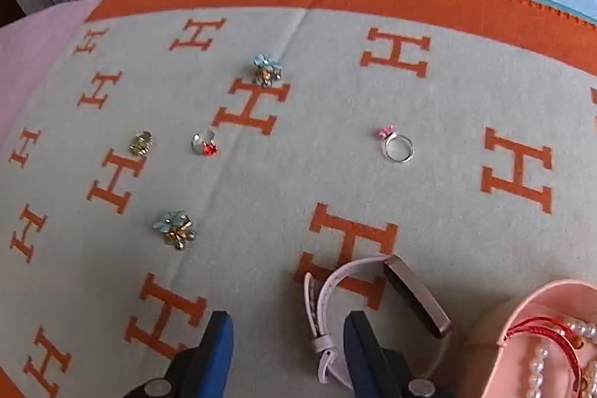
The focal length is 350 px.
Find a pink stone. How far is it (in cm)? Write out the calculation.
Position in the image: (395, 145)
Edges: (377, 133), (411, 158)
Apparent span = √((411 - 377)² + (158 - 133)²) = 42 px
True span ≈ 2.4 cm
Distance from the camera = focal length · true span / apparent span = 350 · 2.4 / 42 = 20.0 cm
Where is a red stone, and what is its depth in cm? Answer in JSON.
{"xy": [203, 141], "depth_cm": 22.3}
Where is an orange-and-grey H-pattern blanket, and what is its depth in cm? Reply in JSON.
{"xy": [459, 108], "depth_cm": 19.1}
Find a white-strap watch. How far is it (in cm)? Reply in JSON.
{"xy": [366, 293], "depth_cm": 17.0}
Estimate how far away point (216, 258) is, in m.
0.20
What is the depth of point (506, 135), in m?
0.18
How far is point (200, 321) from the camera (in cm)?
18.5
